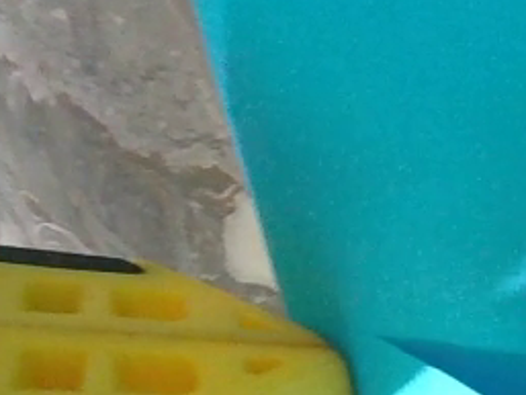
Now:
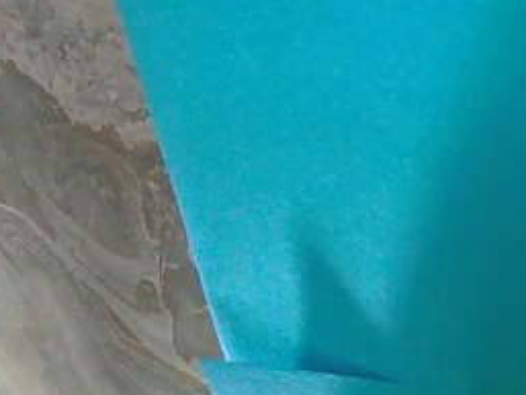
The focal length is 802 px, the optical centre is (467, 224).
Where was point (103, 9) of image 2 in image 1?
[156, 50]
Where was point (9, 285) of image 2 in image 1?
hidden
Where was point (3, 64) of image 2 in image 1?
[57, 96]
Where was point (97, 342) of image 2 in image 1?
hidden
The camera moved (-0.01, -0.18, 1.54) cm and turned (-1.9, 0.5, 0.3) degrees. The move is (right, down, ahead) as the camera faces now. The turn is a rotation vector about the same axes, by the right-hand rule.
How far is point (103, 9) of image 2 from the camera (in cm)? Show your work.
In image 1: (156, 50)
Lens distortion: small
With the camera's turn undone = (156, 50) rotated by (1.9, -0.5, -0.3) degrees = (144, 23)
Shift in x = 144 − 103 = 41 px
Pixels from centre = 144 − 467 = -323 px
Depth = (focal length × move right − pixels from centre × move ahead) ÷ shift = (802 × (-0.01) − (-323) × 1.54) ÷ 41 = (-8.02 − (-497.42)) ÷ 41 = 489.4 ÷ 41 = 11.9 cm
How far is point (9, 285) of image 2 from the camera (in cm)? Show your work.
In image 1: hidden, so can't triangulate
Depth by eye ≈ 19.1 cm
